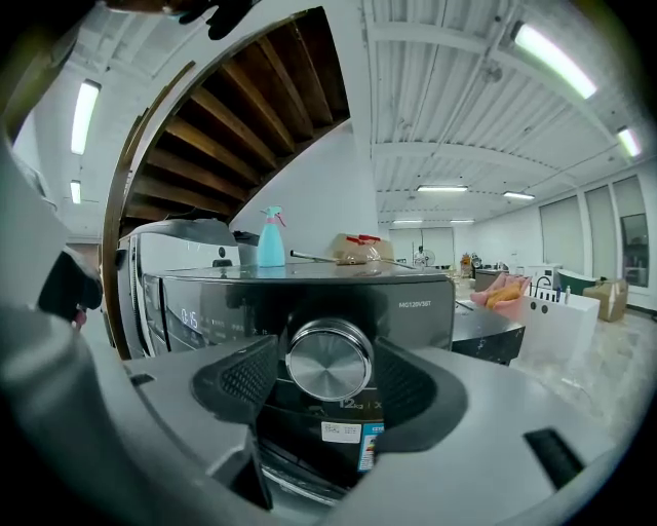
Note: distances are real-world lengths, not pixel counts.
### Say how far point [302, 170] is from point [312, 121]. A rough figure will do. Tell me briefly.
About 0.6m, straight-line.

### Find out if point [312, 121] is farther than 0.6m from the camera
Yes

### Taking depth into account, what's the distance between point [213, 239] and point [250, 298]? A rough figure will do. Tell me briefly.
Best guess: 0.7m.

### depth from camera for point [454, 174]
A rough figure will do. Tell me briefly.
Approximately 2.6m.

